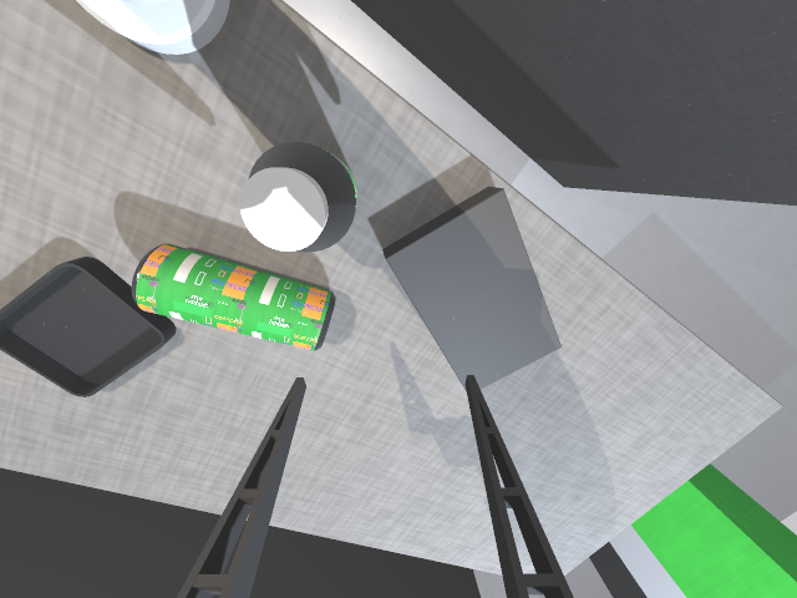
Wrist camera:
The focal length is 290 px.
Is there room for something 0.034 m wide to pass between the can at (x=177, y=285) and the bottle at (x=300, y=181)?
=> yes
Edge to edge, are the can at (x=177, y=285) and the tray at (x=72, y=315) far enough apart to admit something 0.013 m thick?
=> yes
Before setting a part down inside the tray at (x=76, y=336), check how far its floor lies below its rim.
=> approximately 0.015 m
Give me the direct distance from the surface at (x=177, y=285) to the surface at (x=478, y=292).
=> approximately 0.229 m
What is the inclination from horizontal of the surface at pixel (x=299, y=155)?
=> approximately 65°
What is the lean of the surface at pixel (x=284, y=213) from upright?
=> approximately 90°
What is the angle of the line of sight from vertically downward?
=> approximately 25°
